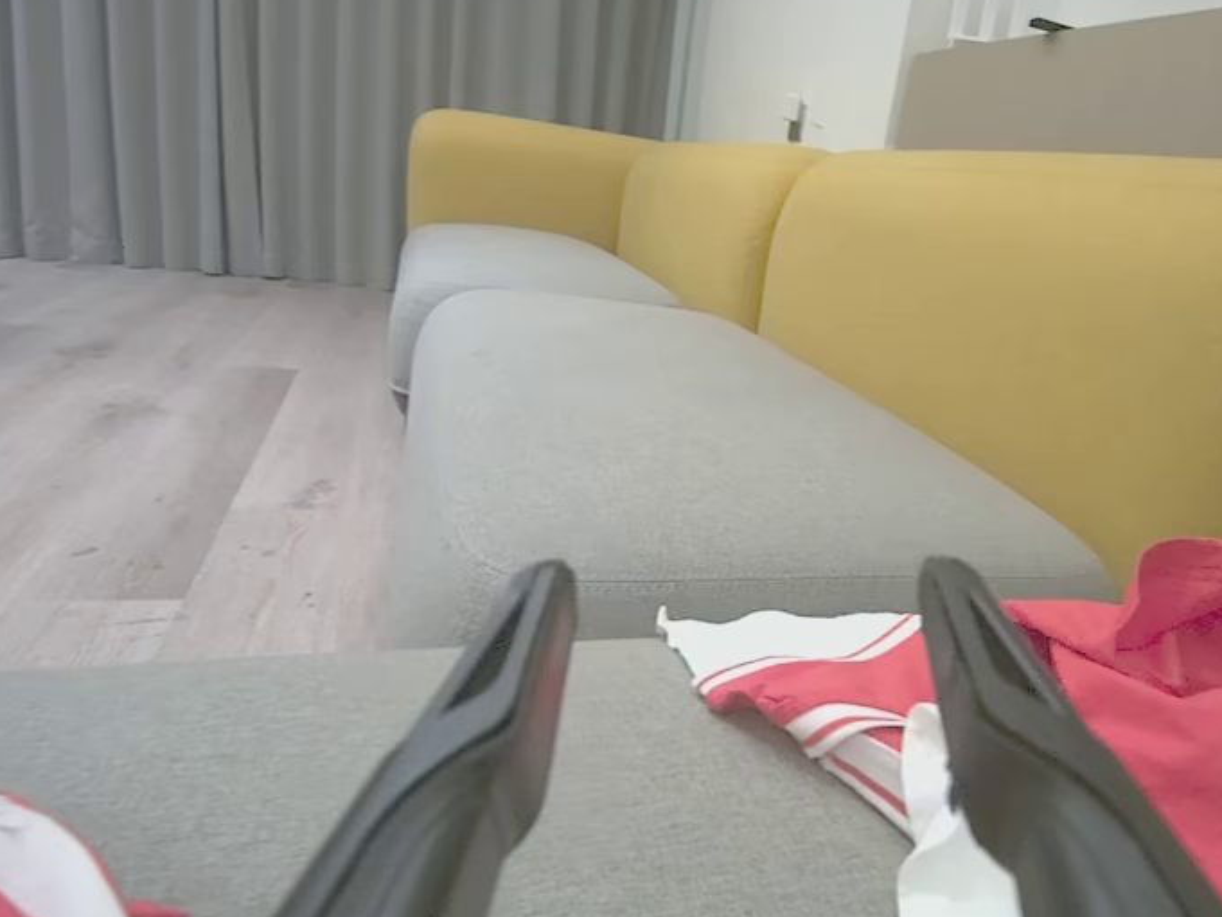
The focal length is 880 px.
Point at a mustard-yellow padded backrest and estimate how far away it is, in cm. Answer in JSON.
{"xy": [1208, 340], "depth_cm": 72.1}
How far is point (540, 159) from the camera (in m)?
2.58
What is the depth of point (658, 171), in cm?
229.4
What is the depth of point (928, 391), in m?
1.10
